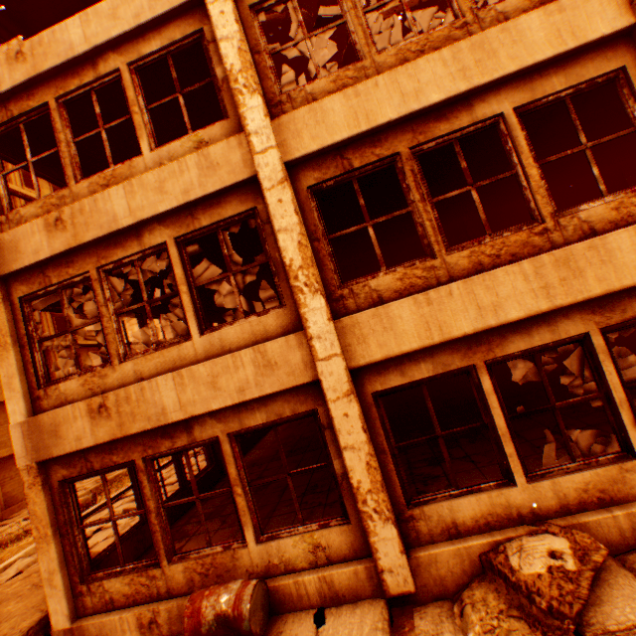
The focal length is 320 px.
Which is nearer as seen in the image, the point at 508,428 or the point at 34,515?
the point at 508,428

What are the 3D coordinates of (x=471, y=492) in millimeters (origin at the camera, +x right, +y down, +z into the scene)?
(1958, 2224, 4055)

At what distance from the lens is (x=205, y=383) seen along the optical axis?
177 inches

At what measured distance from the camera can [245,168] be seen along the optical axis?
4.56m

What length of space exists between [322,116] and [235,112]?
1380 millimetres

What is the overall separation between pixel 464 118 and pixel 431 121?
1.37 feet

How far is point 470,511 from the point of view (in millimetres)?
3998

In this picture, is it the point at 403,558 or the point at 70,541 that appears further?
the point at 70,541

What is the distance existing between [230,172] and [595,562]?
628 cm

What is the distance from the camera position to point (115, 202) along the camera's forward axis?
4.87m

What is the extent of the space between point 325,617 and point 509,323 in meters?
4.27

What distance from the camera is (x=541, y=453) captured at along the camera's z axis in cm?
534

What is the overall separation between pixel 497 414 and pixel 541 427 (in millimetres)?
3276

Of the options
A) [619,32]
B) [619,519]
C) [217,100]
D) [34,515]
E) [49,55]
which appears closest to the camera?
[619,519]

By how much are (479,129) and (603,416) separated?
5656 millimetres

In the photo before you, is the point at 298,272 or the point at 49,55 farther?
the point at 49,55

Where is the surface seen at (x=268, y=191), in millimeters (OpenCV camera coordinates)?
(-682, -1757, 4410)

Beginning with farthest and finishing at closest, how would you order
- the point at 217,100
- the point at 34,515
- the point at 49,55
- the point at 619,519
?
the point at 217,100
the point at 49,55
the point at 34,515
the point at 619,519

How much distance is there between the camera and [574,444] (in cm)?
530

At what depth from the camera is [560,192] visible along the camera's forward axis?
11.0 meters

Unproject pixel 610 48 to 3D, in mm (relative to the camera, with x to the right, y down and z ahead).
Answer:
(3681, -3394, 4000)

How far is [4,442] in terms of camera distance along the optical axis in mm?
18328

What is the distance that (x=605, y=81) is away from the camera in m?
4.05
